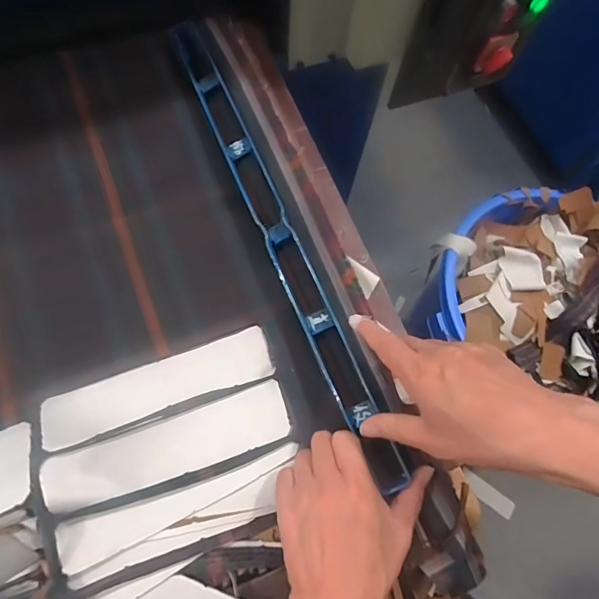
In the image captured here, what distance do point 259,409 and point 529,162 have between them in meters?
1.802

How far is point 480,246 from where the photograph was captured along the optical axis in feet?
3.312

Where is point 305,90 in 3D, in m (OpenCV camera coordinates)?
(0.009, -0.324, 0.638)

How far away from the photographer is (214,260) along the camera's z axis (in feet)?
1.387

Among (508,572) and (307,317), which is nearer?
(307,317)

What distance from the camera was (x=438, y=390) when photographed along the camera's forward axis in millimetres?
278

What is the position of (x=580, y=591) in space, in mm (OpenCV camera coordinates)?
(812, 844, 1189)

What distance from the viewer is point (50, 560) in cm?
31.6

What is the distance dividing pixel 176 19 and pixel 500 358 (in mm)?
577

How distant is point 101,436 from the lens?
34.8 cm

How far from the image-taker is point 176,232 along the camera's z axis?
427 mm

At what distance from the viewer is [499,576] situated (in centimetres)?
128.8

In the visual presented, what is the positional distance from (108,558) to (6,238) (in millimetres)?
321

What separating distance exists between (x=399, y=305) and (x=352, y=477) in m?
1.216

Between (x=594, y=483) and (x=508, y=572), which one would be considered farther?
(x=508, y=572)

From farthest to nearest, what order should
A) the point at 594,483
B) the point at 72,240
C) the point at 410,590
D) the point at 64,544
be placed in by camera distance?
1. the point at 72,240
2. the point at 410,590
3. the point at 64,544
4. the point at 594,483

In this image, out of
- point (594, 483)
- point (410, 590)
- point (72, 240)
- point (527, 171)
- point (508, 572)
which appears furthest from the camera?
point (527, 171)

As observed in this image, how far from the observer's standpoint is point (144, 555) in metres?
0.335

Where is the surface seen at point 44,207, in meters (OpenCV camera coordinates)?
(-0.269, -0.097, 0.434)

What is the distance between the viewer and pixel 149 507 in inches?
13.67

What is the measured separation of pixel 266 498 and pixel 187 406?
107mm

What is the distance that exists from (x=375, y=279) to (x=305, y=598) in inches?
11.22

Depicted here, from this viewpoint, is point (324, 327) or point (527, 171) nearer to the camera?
point (324, 327)
